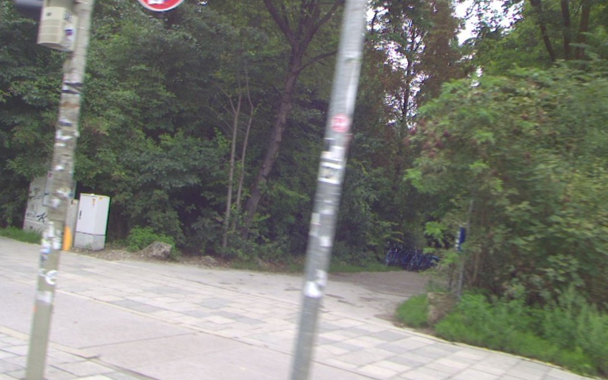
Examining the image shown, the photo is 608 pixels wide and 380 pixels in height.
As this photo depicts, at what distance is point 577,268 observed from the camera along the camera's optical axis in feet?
23.9

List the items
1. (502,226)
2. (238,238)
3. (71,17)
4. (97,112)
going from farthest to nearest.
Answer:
(238,238) > (97,112) > (502,226) > (71,17)

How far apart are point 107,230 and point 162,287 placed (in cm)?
439

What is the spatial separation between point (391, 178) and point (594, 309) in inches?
922

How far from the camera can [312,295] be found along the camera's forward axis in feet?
31.4

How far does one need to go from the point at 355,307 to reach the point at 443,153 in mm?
2777

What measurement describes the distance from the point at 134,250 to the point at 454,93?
300 inches

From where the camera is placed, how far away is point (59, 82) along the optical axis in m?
12.6

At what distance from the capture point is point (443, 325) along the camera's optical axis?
307 inches

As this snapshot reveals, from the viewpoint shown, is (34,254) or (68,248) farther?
(34,254)

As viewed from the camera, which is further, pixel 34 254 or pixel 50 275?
pixel 34 254

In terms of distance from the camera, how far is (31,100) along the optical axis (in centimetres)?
1213

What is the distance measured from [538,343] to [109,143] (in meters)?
9.97

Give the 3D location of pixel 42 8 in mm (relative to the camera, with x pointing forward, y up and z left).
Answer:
(3777, 1157, 1741)

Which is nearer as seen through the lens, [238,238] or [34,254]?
[34,254]

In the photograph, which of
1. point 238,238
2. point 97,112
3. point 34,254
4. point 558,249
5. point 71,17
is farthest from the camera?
point 238,238

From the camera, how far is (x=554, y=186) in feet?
25.5

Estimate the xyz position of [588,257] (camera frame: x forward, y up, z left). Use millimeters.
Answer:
(7728, -908, -3943)

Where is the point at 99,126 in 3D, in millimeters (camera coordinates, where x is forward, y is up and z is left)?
(12394, 1339, 4485)

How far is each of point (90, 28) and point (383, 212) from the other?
81.2 feet

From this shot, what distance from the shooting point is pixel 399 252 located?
86.8 ft

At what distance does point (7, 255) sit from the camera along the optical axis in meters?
9.92

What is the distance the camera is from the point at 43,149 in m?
12.9
